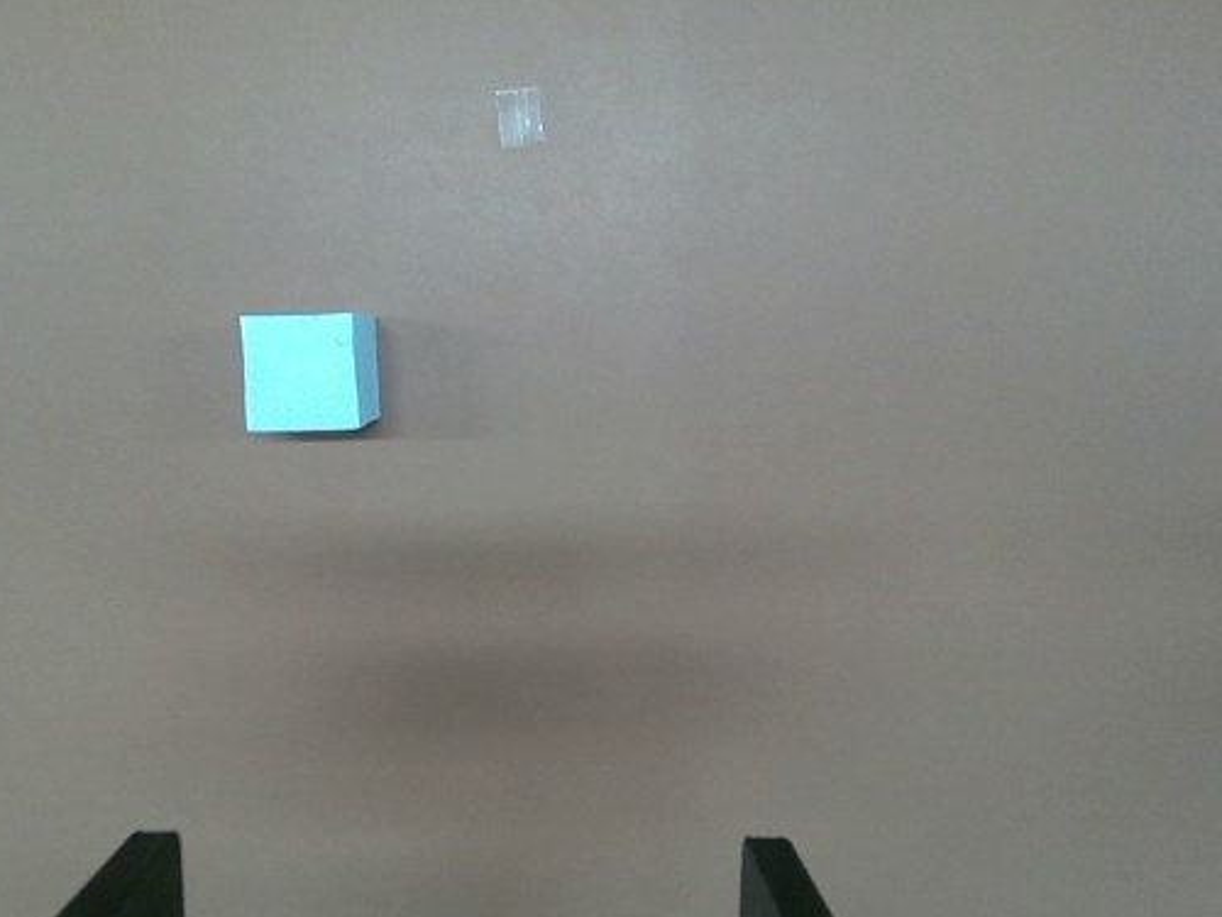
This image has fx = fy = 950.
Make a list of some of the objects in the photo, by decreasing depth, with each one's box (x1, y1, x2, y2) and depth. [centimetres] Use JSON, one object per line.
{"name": "clear tape piece", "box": [496, 86, 545, 149], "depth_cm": 51.4}
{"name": "light blue cube", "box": [240, 313, 381, 433], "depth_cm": 49.0}

